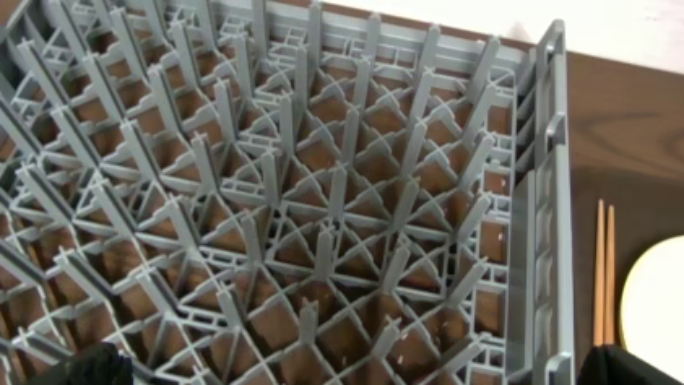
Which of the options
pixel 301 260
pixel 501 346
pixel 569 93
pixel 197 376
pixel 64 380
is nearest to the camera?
pixel 64 380

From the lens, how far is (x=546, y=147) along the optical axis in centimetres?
42.0

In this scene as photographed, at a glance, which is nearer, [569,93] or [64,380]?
[64,380]

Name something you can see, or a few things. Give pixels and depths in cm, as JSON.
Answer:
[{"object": "grey dish rack", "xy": [264, 221], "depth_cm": 44.1}]

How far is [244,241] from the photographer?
0.432 m

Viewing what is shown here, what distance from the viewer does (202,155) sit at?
404 mm

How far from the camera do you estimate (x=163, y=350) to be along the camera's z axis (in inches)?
15.30

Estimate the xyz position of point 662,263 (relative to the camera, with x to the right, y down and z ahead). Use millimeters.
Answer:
(274, 61, 446)

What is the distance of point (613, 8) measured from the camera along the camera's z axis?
530mm

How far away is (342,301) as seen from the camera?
1.351ft

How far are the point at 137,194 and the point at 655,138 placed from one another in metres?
0.505

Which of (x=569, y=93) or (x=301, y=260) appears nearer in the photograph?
(x=301, y=260)

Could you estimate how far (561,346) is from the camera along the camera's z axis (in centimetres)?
32.2

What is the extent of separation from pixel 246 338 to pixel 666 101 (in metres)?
0.499

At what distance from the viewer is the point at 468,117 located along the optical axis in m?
0.510

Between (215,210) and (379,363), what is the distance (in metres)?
0.183

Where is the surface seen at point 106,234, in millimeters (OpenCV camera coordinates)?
(-191, 34, 430)

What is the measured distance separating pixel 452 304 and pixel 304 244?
0.127m
